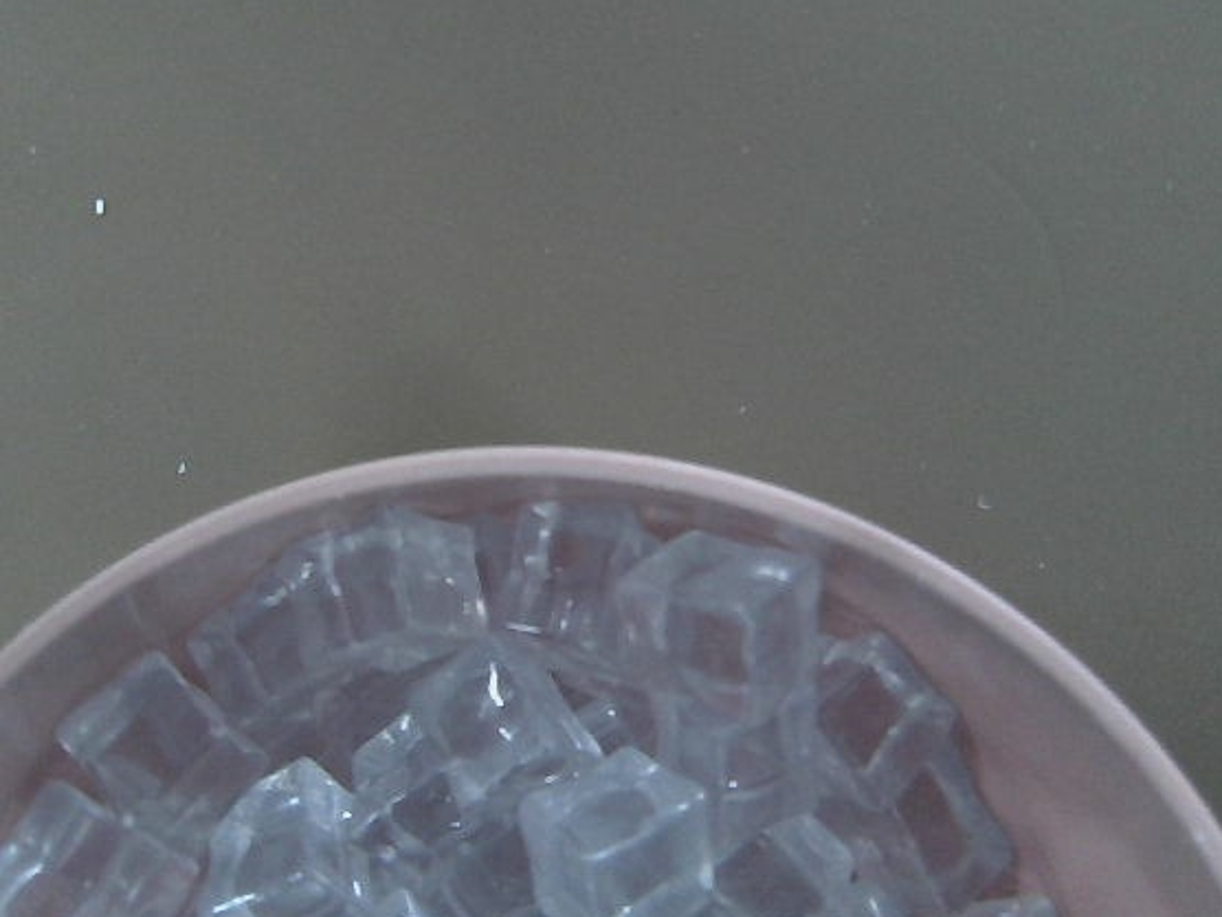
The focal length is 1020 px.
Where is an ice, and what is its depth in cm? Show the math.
Location: (618, 836)
Endpoints: (533, 865), (706, 833)
Span in the image = sqrt((706 - 533)^2 + (865 - 833)^2) = 176 px
Real span ≈ 2.7 cm
Depth = focal length * real span / span in the image = 1020 * 2.7 / 176 = 15.6 cm
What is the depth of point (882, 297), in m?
0.22
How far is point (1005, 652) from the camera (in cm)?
13.1
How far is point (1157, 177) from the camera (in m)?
0.22
